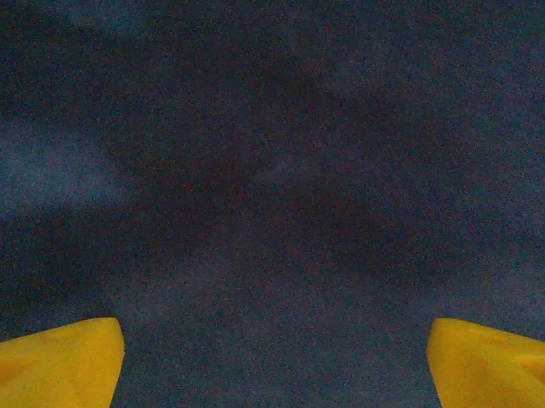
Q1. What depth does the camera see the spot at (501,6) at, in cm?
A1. From the viewpoint of this photo, the spot at (501,6) is 8.5 centimeters away.

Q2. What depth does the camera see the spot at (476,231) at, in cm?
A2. From the viewpoint of this photo, the spot at (476,231) is 10.1 centimeters away.

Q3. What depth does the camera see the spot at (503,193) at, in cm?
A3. From the viewpoint of this photo, the spot at (503,193) is 9.9 centimeters away.

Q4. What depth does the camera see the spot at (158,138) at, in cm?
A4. From the viewpoint of this photo, the spot at (158,138) is 8.6 centimeters away.

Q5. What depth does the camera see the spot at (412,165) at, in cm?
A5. From the viewpoint of this photo, the spot at (412,165) is 9.4 centimeters away.

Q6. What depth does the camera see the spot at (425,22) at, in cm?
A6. From the viewpoint of this photo, the spot at (425,22) is 8.5 centimeters away.

